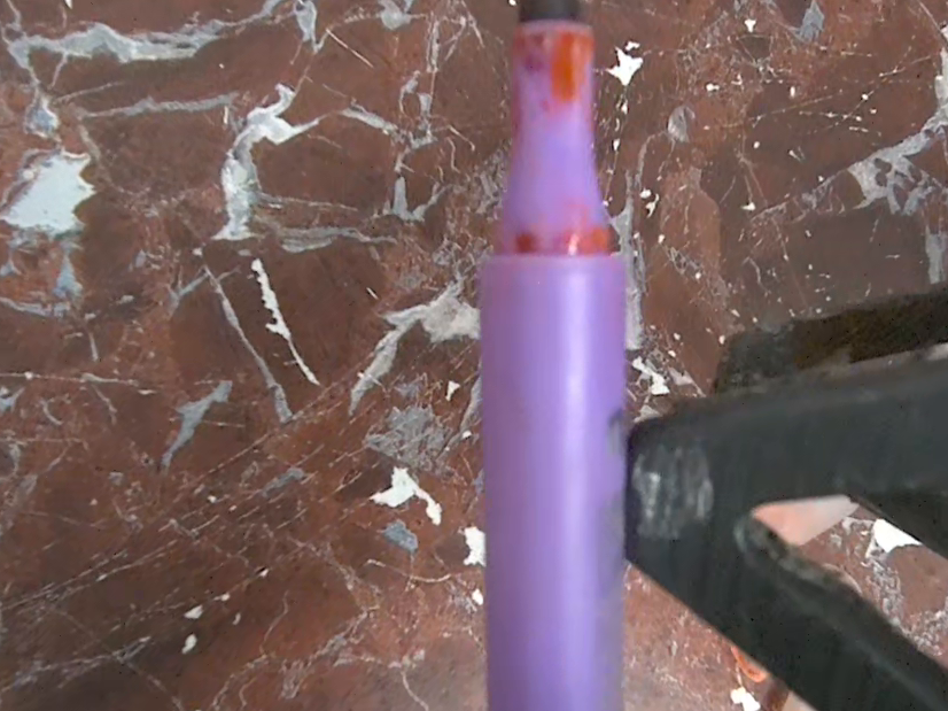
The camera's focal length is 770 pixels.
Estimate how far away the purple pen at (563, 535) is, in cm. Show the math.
Actual span ≈ 1.3 cm
Edges: (488, 535), (622, 535)
Span in the image = 622 - 488 = 134 px
Depth = focal length · actual span / span in the image = 770 · 1.3 / 134 = 7.5 cm
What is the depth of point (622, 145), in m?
0.229
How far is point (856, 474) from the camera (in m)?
0.075
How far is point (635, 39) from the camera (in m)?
0.238
